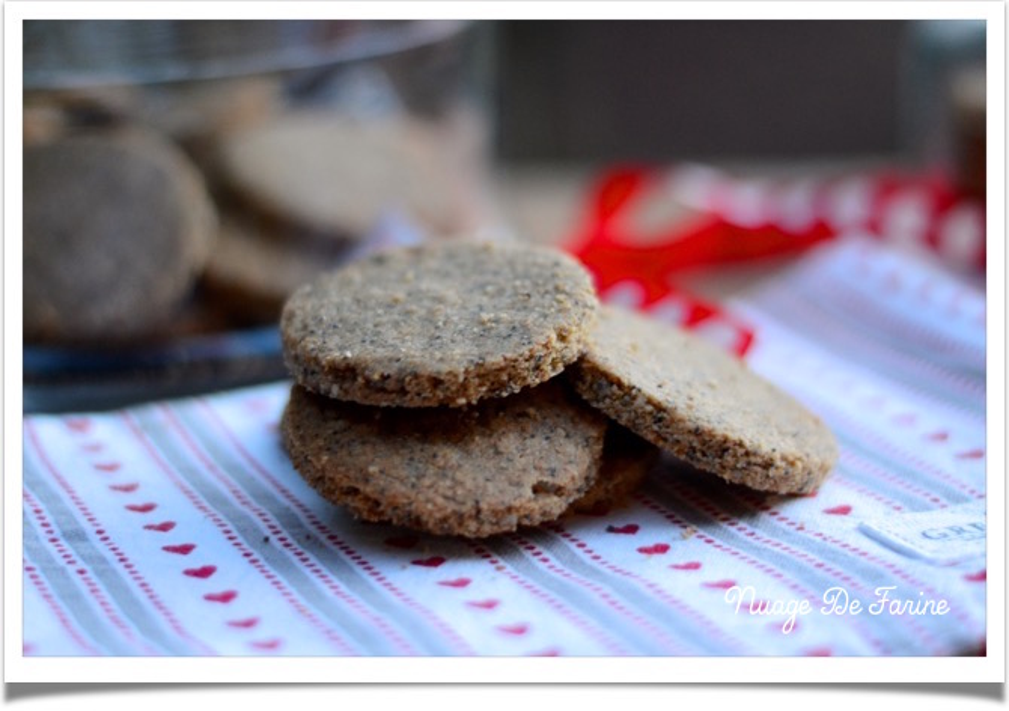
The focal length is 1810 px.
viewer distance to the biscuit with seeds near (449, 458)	13.0 inches
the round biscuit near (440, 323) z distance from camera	13.3 inches
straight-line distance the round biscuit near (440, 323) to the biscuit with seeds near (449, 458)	1.0 inches
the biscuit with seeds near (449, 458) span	2.2 inches
